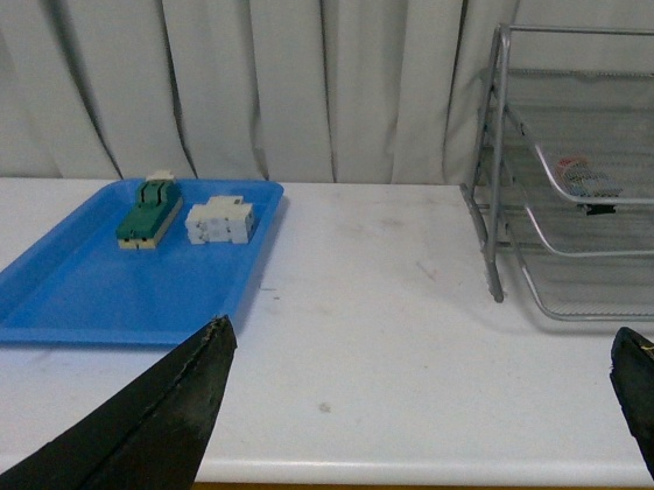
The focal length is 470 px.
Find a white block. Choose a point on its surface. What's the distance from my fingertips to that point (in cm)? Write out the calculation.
Where the fingertips would meet: pixel (413, 323), depth ≈ 10.2 cm
White block: pixel (219, 222), depth ≈ 58.0 cm
Ahead = object depth - fingertip depth = 58.0 - 10.2 = 47.8 cm
Right of the fingertips ≈ -20.0 cm
Down from the fingertips ≈ -2.5 cm
Distance = sqrt(ahead^2 + right^2 + down^2) = sqrt(47.8^2 + (-20.0)^2 + (-2.5)^2) = 51.9 cm
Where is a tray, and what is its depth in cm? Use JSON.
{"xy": [106, 289], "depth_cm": 52.2}
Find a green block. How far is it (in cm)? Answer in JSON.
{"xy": [147, 219], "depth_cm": 58.5}
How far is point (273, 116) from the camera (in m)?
0.68
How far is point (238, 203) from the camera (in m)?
0.61
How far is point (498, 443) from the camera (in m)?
0.37
